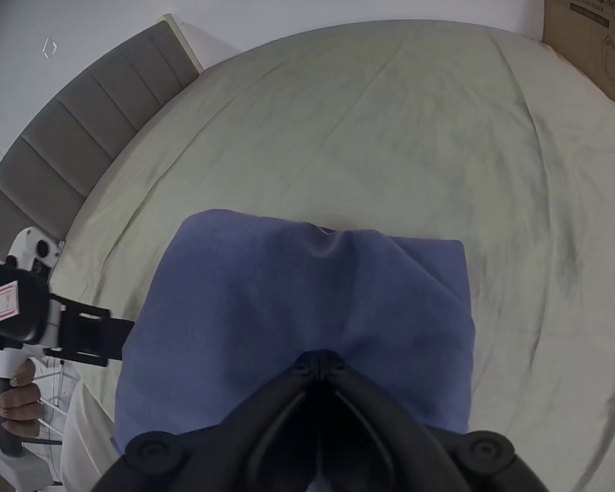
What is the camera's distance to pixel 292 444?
61 mm

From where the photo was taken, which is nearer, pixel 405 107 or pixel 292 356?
pixel 292 356

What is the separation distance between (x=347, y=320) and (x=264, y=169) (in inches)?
7.32

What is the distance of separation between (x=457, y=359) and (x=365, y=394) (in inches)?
2.42

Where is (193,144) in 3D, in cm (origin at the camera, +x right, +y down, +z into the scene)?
(-19.3, -17.2, 35.1)

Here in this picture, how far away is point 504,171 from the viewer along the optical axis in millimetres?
154

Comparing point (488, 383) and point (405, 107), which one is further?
point (405, 107)

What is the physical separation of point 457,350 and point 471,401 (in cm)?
3.8

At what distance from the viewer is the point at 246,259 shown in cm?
12.4

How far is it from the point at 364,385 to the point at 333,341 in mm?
44

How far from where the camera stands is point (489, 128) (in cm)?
18.2

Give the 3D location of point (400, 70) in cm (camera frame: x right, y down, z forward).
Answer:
(14.0, -27.7, 28.9)

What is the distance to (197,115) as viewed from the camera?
43.8cm

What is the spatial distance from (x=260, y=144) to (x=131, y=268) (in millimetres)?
219

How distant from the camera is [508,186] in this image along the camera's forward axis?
0.15 m

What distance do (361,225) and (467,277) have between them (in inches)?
3.25

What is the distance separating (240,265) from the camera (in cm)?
12.4

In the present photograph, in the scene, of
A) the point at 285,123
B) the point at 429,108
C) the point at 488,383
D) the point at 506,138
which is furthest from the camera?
the point at 285,123

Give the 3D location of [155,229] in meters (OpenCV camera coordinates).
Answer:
(-0.192, -0.023, 0.261)

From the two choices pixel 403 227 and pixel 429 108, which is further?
pixel 429 108

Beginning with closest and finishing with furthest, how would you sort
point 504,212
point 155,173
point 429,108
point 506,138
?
point 504,212
point 506,138
point 429,108
point 155,173

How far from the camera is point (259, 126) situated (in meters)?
0.30

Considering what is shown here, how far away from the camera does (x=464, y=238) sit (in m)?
0.14
